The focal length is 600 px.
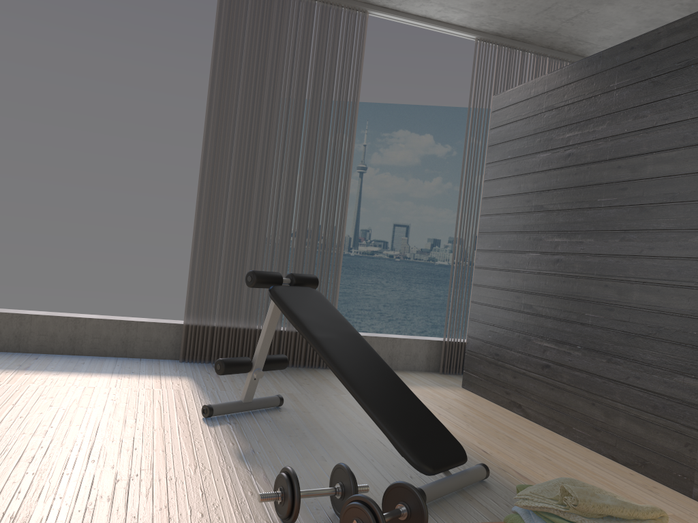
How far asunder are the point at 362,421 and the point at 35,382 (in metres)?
1.79

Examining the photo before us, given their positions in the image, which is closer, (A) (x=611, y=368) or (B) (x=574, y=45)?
(A) (x=611, y=368)

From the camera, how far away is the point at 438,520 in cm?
205

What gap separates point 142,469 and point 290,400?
1.35 meters

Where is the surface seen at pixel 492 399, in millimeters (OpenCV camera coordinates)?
(955, 918, 4021)

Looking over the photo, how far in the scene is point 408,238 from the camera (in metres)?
33.8

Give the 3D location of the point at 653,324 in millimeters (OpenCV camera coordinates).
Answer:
(1419, 294, 2819)

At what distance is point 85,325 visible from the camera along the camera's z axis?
162 inches

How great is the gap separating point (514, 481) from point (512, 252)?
179 cm

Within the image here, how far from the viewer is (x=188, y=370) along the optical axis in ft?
13.1

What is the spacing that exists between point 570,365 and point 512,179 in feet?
4.40

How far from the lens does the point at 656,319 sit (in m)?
2.81

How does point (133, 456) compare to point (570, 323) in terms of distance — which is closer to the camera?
point (133, 456)

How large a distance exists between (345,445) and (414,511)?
952mm

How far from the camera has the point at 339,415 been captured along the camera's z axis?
3.28 metres

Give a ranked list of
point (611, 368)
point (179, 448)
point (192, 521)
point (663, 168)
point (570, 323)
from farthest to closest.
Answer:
point (570, 323), point (611, 368), point (663, 168), point (179, 448), point (192, 521)

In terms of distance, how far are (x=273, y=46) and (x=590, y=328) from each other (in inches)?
114

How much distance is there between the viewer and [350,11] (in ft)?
15.0

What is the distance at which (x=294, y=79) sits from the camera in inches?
174

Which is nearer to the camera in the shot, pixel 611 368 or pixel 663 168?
pixel 663 168

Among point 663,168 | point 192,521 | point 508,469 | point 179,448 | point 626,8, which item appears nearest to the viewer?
point 192,521

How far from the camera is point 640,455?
2.81 m

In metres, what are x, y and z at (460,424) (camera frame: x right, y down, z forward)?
(0.62, 0.91, 3.35)
